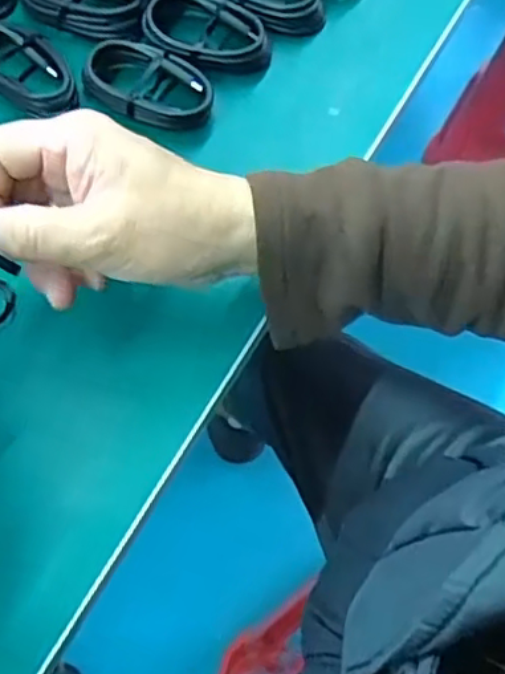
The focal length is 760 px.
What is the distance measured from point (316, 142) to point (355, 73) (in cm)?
4.5

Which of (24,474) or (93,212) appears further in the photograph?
(24,474)

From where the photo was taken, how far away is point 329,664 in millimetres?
405

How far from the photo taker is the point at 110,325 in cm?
37.9

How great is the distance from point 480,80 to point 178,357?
84.3 centimetres

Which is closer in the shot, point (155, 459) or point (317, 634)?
point (155, 459)

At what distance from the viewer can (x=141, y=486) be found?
0.355m

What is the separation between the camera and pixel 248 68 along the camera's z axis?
16.31 inches

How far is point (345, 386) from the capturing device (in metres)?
0.583

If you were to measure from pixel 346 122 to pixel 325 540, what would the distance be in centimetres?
31.5

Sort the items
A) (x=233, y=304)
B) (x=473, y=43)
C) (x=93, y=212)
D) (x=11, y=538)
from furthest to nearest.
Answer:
(x=473, y=43) → (x=233, y=304) → (x=11, y=538) → (x=93, y=212)

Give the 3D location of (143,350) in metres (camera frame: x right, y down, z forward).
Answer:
(-0.055, 0.007, 0.381)

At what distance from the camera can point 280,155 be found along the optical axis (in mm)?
415

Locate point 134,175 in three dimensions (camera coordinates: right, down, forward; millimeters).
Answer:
(-45, -61, 285)

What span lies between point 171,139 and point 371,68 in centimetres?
11.8

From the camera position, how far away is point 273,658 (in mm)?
830

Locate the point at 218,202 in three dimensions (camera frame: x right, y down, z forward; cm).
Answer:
(-1.4, -5.3, 29.5)

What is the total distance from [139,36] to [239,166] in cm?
9.4

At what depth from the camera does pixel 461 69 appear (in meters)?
1.031

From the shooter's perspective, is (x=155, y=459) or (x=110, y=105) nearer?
(x=155, y=459)

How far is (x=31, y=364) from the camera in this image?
37.1cm

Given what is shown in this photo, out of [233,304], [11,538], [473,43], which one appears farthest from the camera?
[473,43]

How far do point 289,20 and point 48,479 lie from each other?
28.0 centimetres
